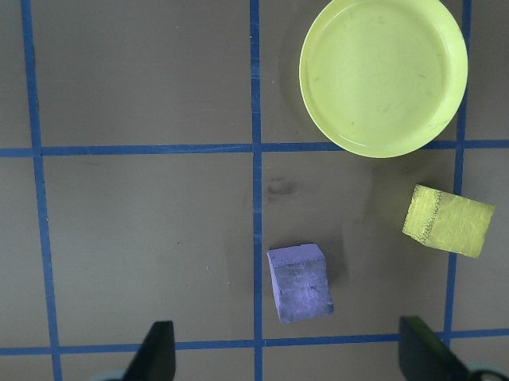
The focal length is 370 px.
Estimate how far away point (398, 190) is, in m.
0.429
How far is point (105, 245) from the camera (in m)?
0.421
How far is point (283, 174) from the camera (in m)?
0.420
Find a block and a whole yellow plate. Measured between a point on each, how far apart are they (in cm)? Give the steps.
Block: at (303, 298), depth ≈ 38.0 cm
Whole yellow plate: at (382, 67), depth ≈ 40.5 cm
Gap across the image ≈ 26.3 cm
Depth gap = 40.5 − 38.0 = 2.5 cm
Total distance = √(gap across the image² + depth gap²) = √(26.3² + 2.5²) = 26.4 cm
